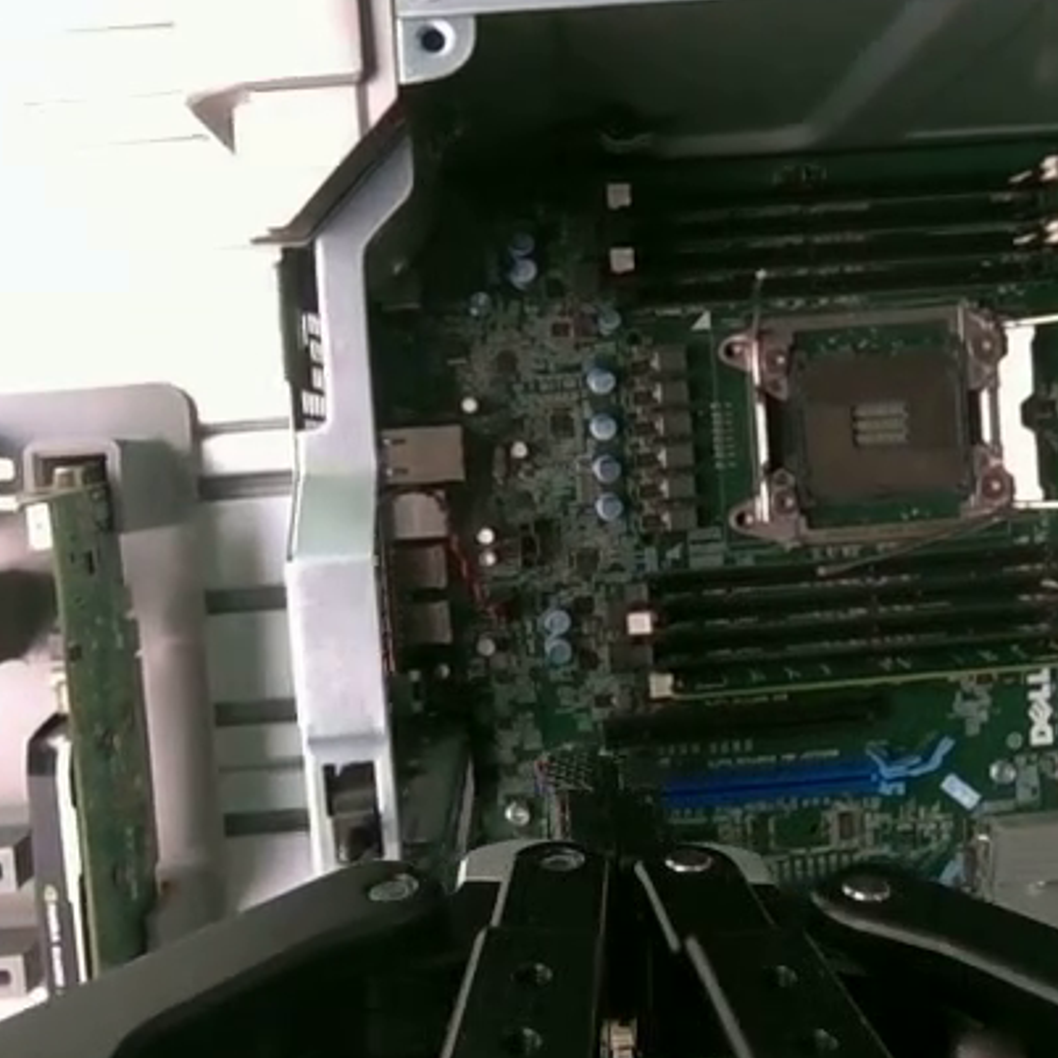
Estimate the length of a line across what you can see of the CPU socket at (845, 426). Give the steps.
Actual size ≈ 8.2 cm
Edge pixels: (750, 432), (997, 417)
Size in pixels = √((997 - 750)² + (432 - 417)²) = 247 px
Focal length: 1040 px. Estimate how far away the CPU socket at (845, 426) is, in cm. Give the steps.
Depth = focal length × actual size / size in pixels = 1040 × 8.2 / 247 = 34.5 cm
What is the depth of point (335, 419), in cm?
20.9
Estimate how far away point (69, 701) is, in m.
0.277
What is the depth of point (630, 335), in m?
0.344
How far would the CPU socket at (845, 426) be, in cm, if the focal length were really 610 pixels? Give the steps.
Depth = focal length × actual size / size in pixels = 610 × 8.2 / 247 = 20.3 cm
